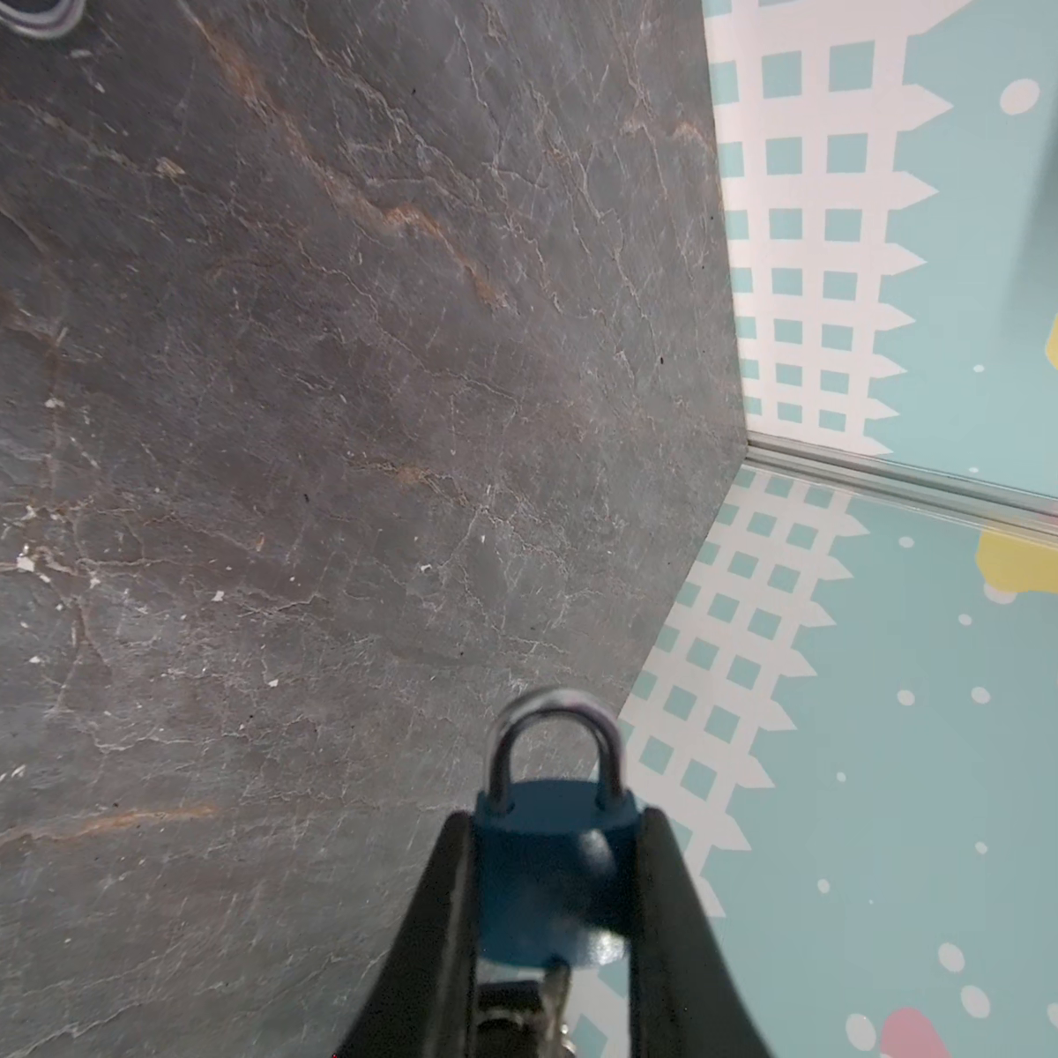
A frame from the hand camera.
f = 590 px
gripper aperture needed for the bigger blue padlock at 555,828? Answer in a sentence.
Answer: The real width of the bigger blue padlock at 555,828 is roughly 2.4 cm.
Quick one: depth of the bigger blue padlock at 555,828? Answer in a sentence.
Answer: The camera is separated from the bigger blue padlock at 555,828 by 8.5 cm.
